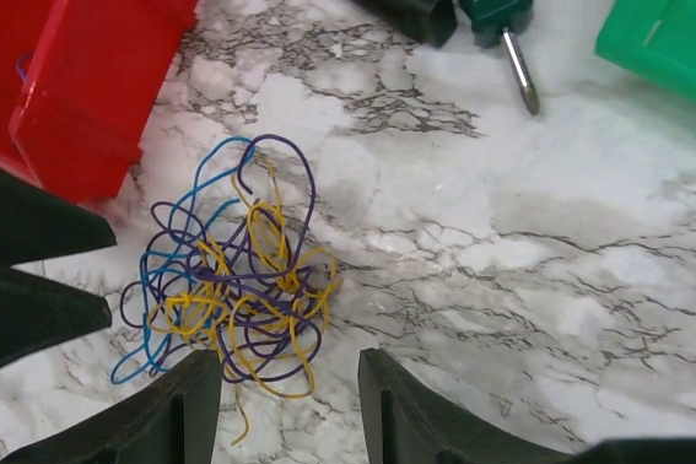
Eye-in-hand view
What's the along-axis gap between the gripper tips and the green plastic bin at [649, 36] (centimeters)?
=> 8cm
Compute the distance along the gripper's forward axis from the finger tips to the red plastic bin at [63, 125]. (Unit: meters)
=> 0.16m
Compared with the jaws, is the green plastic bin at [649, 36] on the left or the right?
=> Right
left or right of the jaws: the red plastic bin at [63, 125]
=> Left
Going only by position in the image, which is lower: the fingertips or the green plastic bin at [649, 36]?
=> The fingertips
